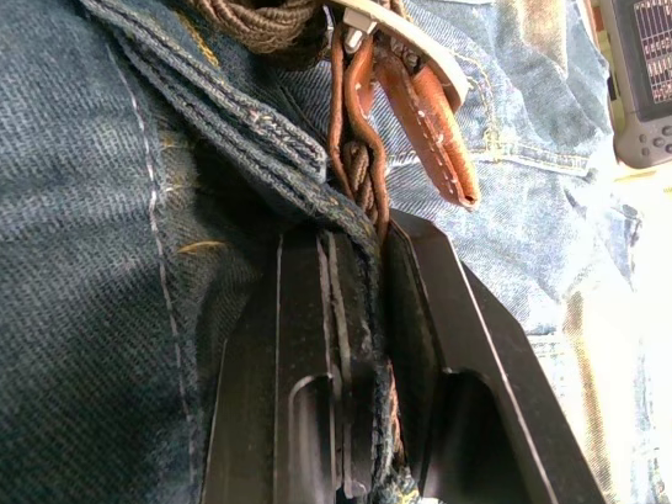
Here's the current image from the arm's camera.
**Question:** The buckle seen at [395, 25]: more than 14 centimeters from the lens or not? Answer yes or no.
**Answer:** No

**Question:** The spot at [350, 164]: more than 4 centimeters from the lens or not? Answer yes or no.
**Answer:** Yes

**Question:** The spot at [427, 248]: more than 19 centimeters from the lens or not? Answer yes or no.
**Answer:** No

**Question:** The spot at [389, 335]: more than 5 centimeters from the lens or not? Answer yes or no.
**Answer:** Yes

**Question:** The spot at [388, 454]: more than 20 centimeters from the lens or not? Answer yes or no.
**Answer:** No

